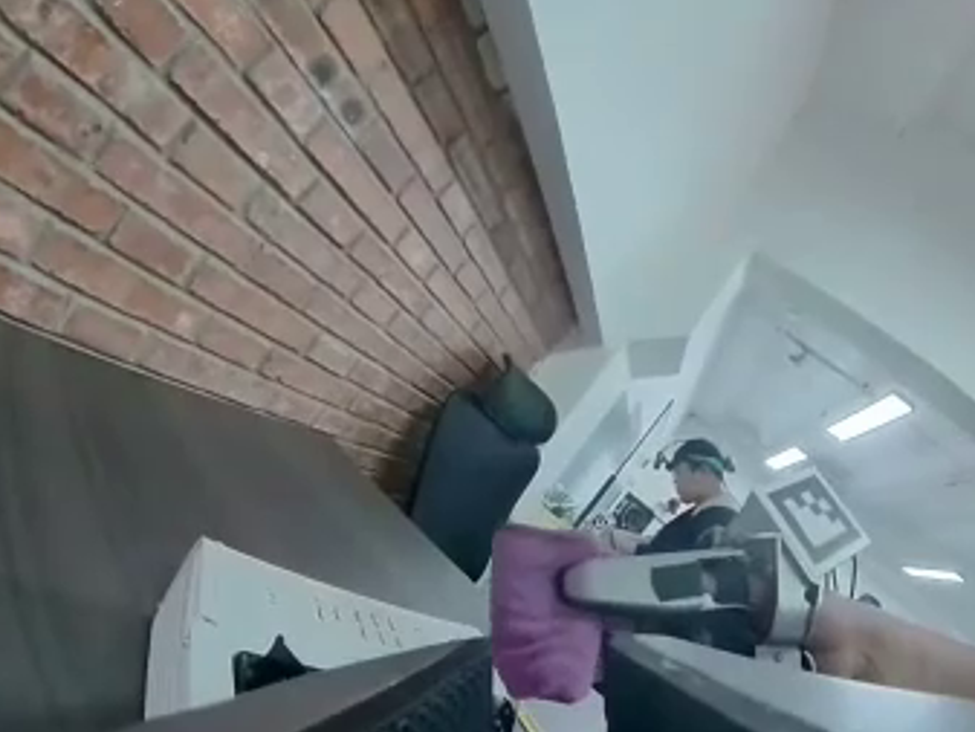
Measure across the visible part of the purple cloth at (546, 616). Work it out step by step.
Physical size ≈ 9.0 cm
Endpoints: (546, 530), (546, 698)
Apparent size = 698 − 530 = 168 px
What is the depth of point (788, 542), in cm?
22.6
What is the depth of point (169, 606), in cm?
20.3
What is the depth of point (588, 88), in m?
0.61
